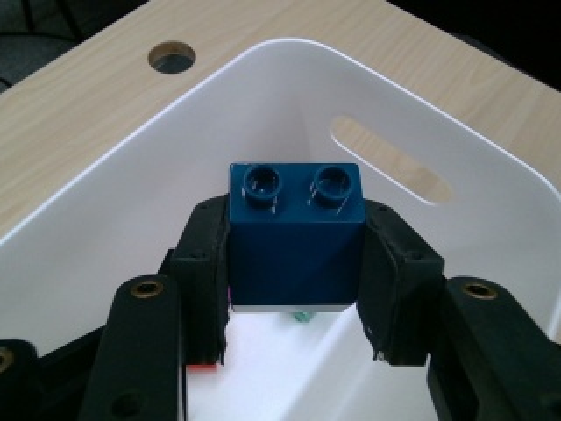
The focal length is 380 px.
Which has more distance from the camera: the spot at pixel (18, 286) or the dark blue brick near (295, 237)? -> the spot at pixel (18, 286)
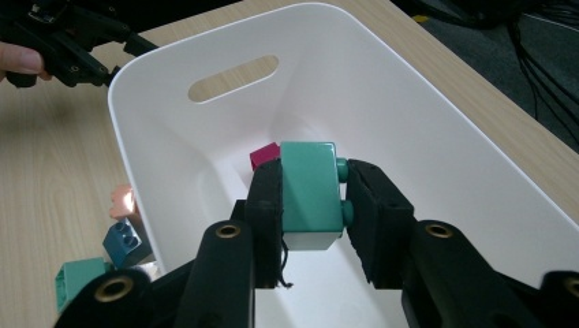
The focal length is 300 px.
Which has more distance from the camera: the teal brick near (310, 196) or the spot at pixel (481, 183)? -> the spot at pixel (481, 183)
